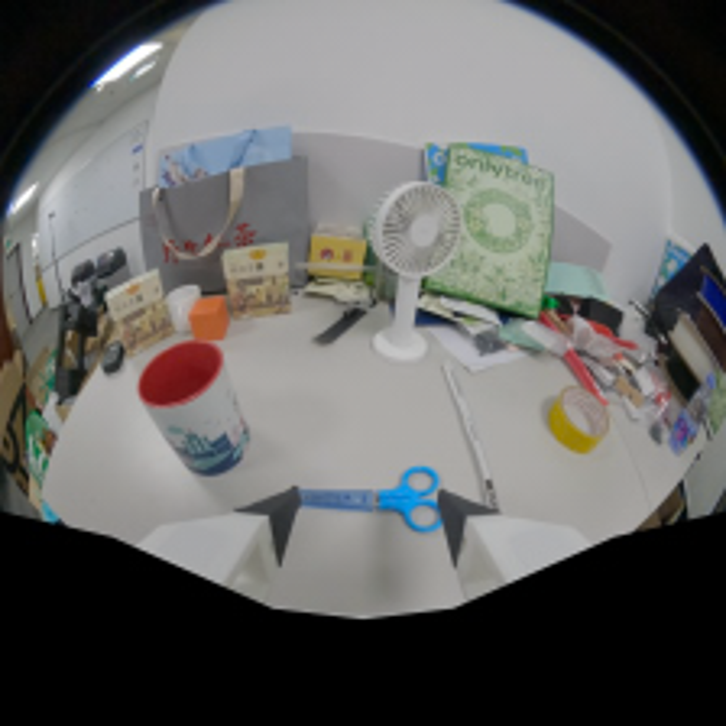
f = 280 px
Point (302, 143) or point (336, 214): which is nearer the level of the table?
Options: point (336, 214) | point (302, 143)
point (336, 214)
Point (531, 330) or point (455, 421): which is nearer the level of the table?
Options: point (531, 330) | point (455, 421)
point (455, 421)
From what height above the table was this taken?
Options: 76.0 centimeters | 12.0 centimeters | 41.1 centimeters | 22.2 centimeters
22.2 centimeters
